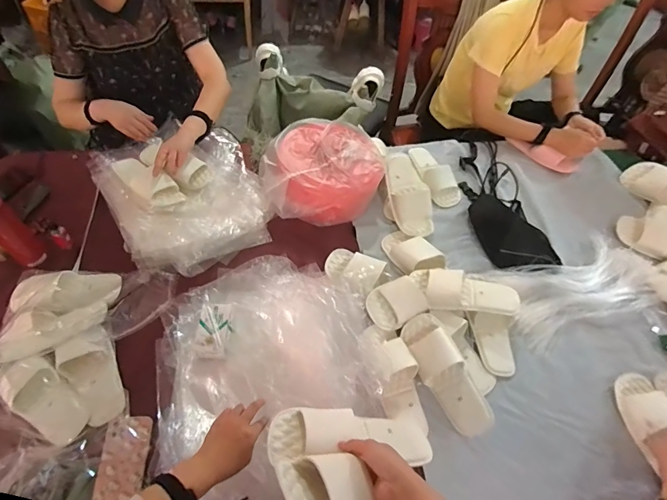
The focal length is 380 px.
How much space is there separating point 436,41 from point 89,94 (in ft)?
3.840

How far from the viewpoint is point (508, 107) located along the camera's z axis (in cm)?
139.4

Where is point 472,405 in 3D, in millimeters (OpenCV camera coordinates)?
(258, 294, 752)

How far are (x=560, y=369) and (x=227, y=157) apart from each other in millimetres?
938

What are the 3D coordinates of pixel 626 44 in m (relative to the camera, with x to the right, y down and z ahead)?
(1.026, -0.729, 1.471)

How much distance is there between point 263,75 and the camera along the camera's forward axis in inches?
54.91

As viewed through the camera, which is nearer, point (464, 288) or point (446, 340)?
point (446, 340)

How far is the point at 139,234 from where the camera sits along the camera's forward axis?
0.811m

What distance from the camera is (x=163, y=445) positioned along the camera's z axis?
2.056 ft

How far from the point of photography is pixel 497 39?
115.1 centimetres

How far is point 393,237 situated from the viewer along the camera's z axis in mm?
985

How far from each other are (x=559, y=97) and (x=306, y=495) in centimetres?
139.8

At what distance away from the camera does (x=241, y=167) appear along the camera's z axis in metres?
0.994

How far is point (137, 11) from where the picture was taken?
3.157 ft

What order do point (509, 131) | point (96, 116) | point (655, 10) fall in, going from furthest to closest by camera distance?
point (655, 10), point (509, 131), point (96, 116)

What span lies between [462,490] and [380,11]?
242.1 cm

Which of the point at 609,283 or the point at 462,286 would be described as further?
the point at 609,283

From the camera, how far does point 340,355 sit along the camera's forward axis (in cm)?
73.5

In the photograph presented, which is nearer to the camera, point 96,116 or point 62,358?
point 62,358

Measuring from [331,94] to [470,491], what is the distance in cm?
118.2

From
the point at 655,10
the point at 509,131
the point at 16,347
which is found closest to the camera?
the point at 16,347

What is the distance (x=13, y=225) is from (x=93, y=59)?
1.743 feet

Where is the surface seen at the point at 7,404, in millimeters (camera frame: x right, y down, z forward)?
(-575, 273, 603)
